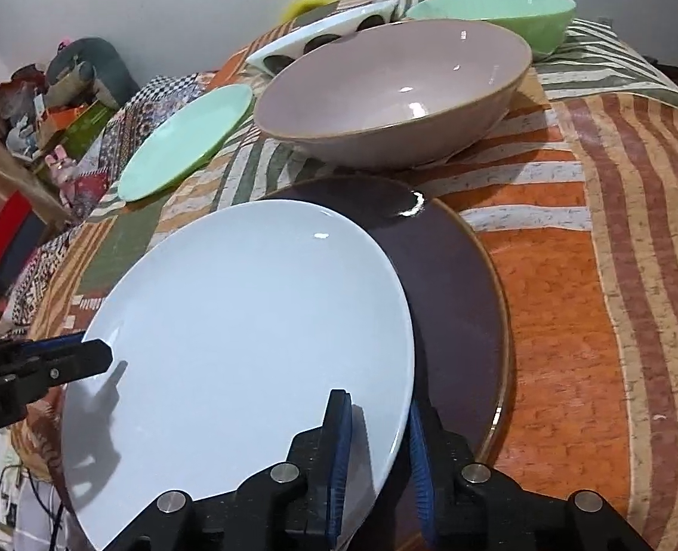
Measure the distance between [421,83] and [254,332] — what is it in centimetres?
19.3

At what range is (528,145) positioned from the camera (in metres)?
0.17

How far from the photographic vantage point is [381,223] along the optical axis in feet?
0.54

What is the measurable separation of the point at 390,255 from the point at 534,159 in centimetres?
9.0

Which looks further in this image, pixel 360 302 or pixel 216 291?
pixel 216 291

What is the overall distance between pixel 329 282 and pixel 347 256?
12 mm

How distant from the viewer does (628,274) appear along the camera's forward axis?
0.415ft

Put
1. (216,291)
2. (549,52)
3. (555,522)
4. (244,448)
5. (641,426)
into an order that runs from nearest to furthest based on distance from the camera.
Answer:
(555,522) → (641,426) → (244,448) → (216,291) → (549,52)

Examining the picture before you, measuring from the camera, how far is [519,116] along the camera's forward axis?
0.610 ft

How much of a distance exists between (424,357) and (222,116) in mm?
368

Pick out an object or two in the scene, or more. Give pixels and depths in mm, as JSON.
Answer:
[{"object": "dark plate", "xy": [462, 307], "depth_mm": 126}, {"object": "white plate", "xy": [247, 336], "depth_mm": 159}, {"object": "patterned tablecloth", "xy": [653, 277], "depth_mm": 120}]

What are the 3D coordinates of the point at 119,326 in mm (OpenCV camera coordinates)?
(-129, 26, 188)

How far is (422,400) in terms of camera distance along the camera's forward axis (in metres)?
0.10

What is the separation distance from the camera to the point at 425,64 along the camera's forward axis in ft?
0.72

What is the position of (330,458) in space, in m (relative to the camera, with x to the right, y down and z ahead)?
(-0.003, 0.043, 0.081)

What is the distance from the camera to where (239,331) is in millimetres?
162

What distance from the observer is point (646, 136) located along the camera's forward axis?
0.14 metres

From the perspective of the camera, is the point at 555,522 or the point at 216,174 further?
the point at 216,174
